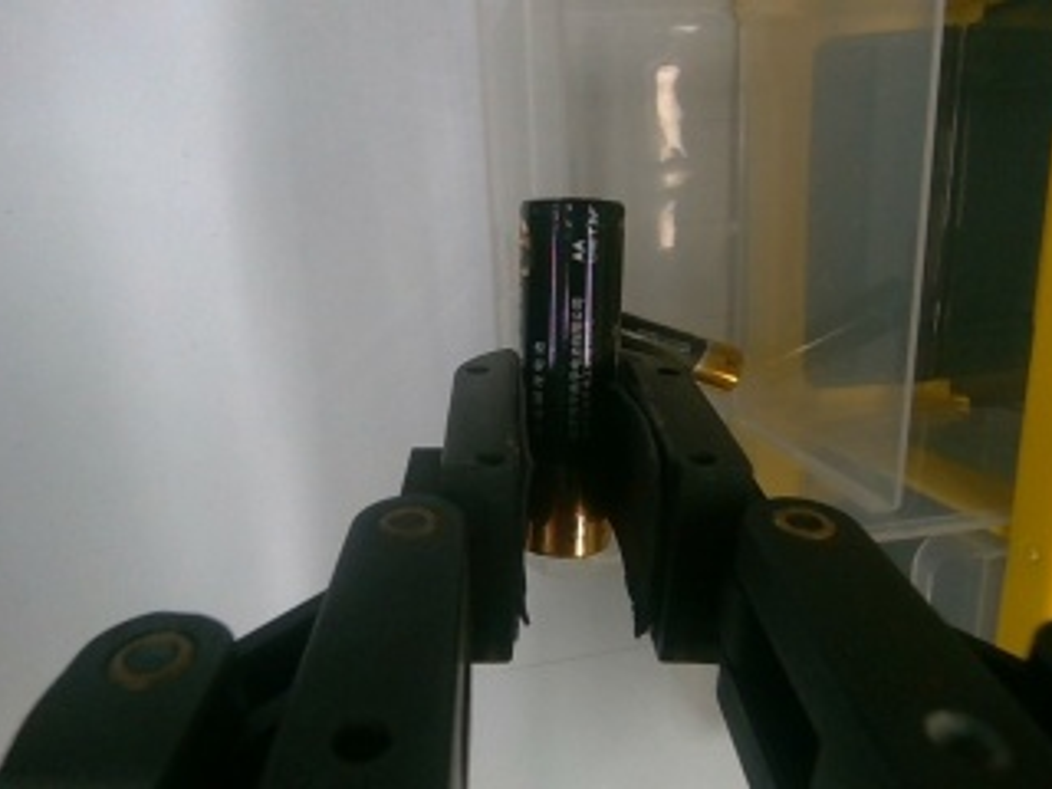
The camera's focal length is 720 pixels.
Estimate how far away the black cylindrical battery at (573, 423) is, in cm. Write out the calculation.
Actual span ≈ 5.1 cm
Edges: (573, 202), (573, 553)
Apparent span = 553 − 202 = 351 px
Depth = focal length × actual span / apparent span = 720 × 5.1 / 351 = 10.5 cm
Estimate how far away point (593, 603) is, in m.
0.254
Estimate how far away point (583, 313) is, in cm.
10.4
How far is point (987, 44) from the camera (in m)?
0.200
